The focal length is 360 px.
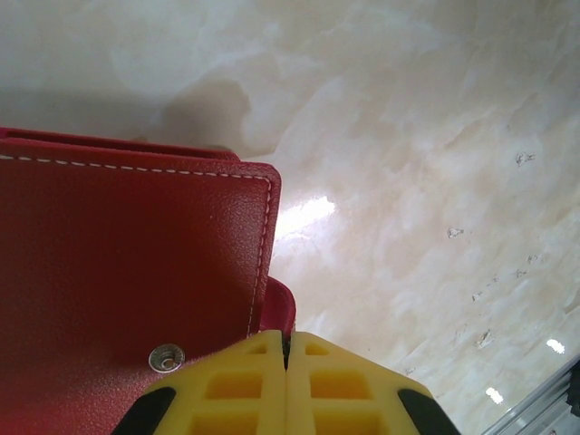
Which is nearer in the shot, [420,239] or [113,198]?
[113,198]

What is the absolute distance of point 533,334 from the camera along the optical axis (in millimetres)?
250

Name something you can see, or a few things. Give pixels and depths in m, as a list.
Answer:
- silver snap stud (166,358): 0.092 m
- card holder (118,263): 0.082 m

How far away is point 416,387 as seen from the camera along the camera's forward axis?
6.5cm

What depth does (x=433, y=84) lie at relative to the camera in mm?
134

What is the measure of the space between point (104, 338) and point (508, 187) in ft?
0.61

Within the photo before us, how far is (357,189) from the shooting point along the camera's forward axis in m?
0.14

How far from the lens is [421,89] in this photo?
0.435 feet

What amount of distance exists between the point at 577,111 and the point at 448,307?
12.1 cm

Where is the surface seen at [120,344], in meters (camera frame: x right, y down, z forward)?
(-0.040, 0.031, 0.088)

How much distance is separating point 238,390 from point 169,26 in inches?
3.47

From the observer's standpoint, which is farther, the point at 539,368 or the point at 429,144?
the point at 539,368

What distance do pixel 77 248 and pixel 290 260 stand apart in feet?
0.24

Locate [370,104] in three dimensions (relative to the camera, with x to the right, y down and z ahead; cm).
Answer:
(3.0, -4.1, 12.5)

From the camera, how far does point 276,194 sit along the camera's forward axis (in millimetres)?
89

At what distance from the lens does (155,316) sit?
88 mm

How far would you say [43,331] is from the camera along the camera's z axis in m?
0.08

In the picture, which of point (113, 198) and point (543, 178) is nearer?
point (113, 198)
